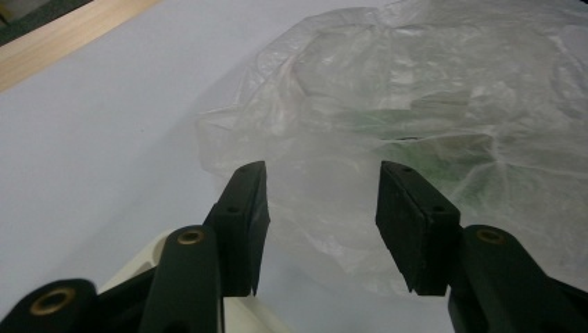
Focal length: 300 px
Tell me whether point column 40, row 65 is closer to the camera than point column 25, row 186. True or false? False
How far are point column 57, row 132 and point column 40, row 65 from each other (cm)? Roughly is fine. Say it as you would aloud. Seven centimetres
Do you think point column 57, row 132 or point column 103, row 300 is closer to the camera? Point column 103, row 300
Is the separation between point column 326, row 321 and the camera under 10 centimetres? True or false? False
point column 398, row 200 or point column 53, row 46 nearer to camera Point column 398, row 200
